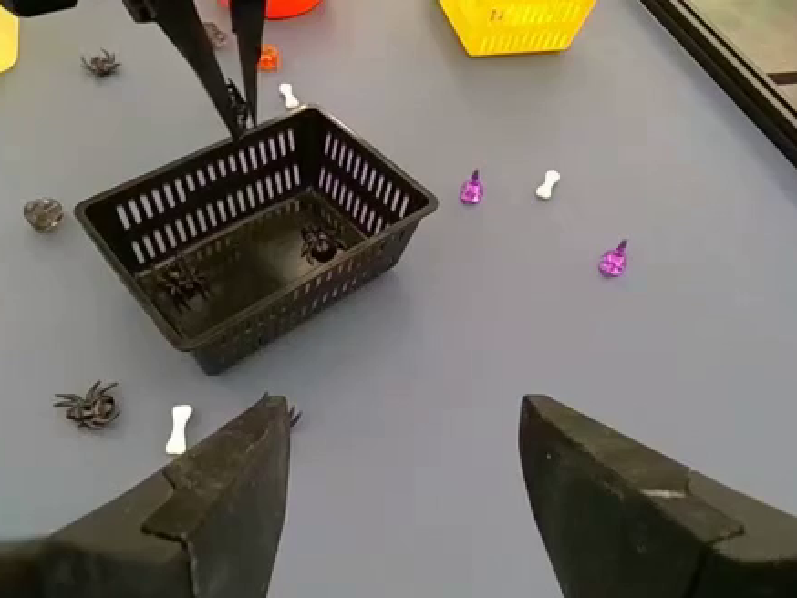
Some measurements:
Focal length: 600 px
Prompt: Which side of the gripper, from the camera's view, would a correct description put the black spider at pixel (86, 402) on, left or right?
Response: left

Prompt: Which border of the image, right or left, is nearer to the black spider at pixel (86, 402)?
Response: left

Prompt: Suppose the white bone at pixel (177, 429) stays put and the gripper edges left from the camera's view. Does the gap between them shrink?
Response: yes

